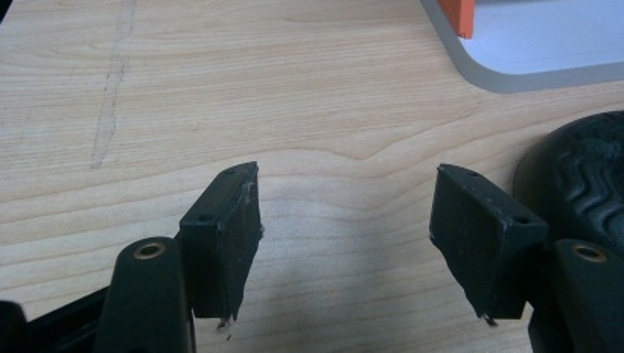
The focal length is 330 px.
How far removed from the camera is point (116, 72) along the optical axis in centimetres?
18.6

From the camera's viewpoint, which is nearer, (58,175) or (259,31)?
(58,175)

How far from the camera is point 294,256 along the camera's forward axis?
0.413 feet

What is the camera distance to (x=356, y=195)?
13.8 cm

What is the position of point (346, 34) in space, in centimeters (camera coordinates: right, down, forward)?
(2.0, -8.3, 19.3)

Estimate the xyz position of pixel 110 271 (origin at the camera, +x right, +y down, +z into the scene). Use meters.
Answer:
(-0.077, 0.036, 0.126)

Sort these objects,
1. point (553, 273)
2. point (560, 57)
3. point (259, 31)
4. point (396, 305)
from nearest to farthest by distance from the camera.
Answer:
point (553, 273) → point (396, 305) → point (560, 57) → point (259, 31)

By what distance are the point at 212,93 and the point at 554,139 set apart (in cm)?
15.5

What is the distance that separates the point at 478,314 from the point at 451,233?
0.069 feet

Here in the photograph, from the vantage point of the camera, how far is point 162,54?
19.2 centimetres

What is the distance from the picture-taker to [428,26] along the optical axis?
19.3 centimetres

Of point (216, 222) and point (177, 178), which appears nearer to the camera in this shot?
point (216, 222)

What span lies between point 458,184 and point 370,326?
0.059m

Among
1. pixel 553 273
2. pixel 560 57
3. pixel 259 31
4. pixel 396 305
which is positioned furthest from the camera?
pixel 259 31

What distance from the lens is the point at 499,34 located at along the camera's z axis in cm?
17.5

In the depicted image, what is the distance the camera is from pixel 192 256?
0.235 feet

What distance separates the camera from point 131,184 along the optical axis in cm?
14.6

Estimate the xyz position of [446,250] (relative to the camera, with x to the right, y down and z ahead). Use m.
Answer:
(0.038, 0.021, 0.092)

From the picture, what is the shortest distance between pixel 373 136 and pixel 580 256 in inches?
3.94

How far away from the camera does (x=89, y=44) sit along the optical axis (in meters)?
0.200

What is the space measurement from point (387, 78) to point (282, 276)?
0.114 meters

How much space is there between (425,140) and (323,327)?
0.092 m
